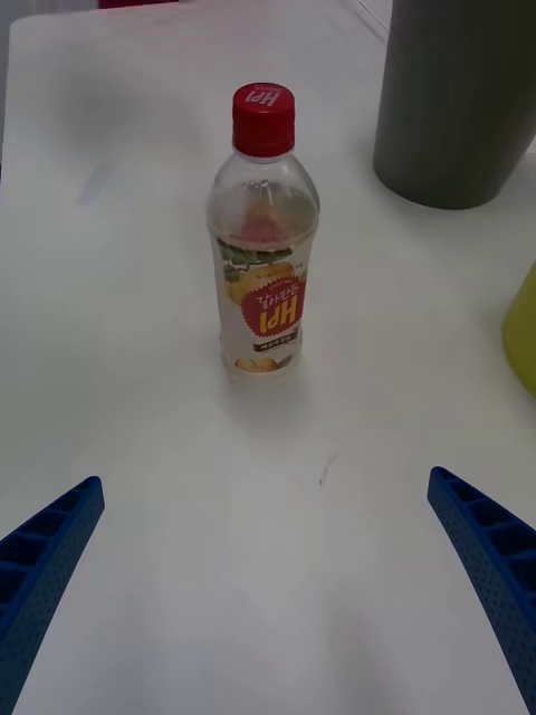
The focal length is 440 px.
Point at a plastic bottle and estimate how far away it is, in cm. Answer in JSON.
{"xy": [264, 234], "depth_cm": 23.6}
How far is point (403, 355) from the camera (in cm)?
37.5
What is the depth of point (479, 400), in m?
0.351
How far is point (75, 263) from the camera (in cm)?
42.2
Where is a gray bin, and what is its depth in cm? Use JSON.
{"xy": [462, 99], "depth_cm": 38.7}
